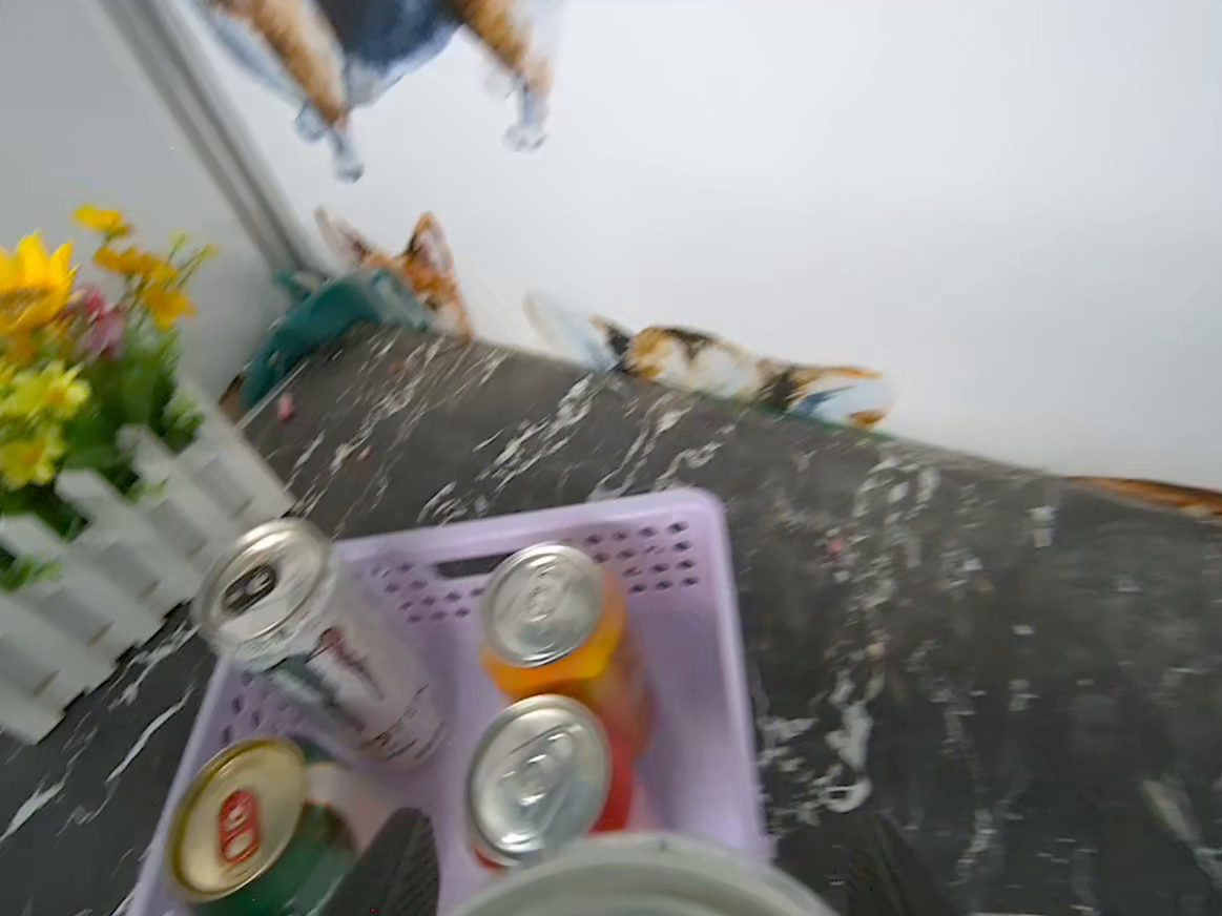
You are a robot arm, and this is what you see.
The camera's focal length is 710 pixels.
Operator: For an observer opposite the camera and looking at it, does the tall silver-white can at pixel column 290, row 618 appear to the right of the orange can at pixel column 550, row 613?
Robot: yes
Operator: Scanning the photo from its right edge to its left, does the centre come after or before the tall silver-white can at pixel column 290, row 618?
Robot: before
